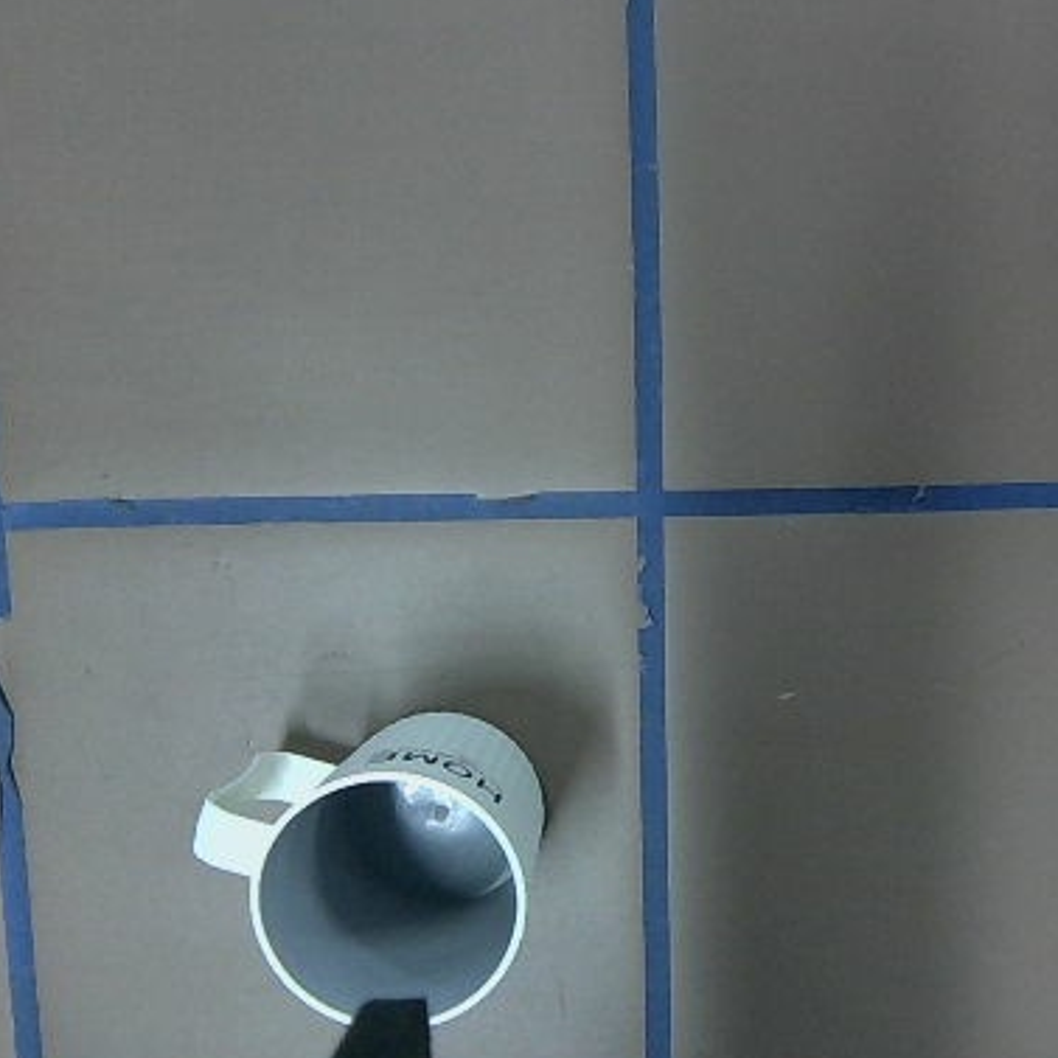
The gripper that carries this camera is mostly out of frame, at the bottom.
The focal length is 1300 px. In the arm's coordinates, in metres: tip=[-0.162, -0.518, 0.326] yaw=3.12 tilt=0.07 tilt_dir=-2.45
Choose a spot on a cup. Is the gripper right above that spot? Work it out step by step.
Cup: pixel (388, 871)
Going straight down, the gripper lands at: (713, 658)
Error right in the image ≈ -0.125 m
Error up in the image ≈ -0.078 m
Image right, in the arm's axes = (cos(yaw), sin(yaw)) = (cos(3.12), sin(3.12)) = (-1.000, 0.022)
Image up, in the arm's axes = (-sin(yaw), cos(yaw)) = (-0.022, -1.000)
Move = error right · image right + error up · image up = -0.125 · (-1.000, 0.022) + (-0.078) · (-0.022, -1.000) = (0.127, 0.075) m
Target = tip + move = (-0.162, -0.518) + (0.127, 0.075) = (-0.035, -0.443) m
Distance to move = √(0.127² + 0.075²) = 0.147 m
Lined up (within 0.02 m)? 0.147 ≥ 0.02, so no
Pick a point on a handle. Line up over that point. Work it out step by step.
Handle: pixel (234, 834)
Going straight down, the gripper lands at: (713, 658)
Error right in the image ≈ -0.162 m
Error up in the image ≈ -0.046 m
Image right, in the arm's axes = (cos(yaw), sin(yaw)) = (cos(3.12), sin(3.12)) = (-1.000, 0.022)
Image up, in the arm's axes = (-sin(yaw), cos(yaw)) = (-0.022, -1.000)
Move = error right · image right + error up · image up = -0.162 · (-1.000, 0.022) + (-0.046) · (-0.022, -1.000) = (0.163, 0.042) m
Target = tip + move = (-0.162, -0.518) + (0.163, 0.042) = (0.001, -0.476) m
Distance to move = √(0.163² + 0.042²) = 0.168 m
Lined up before moving (within 0.02 m)? 0.168 ≥ 0.02, so no
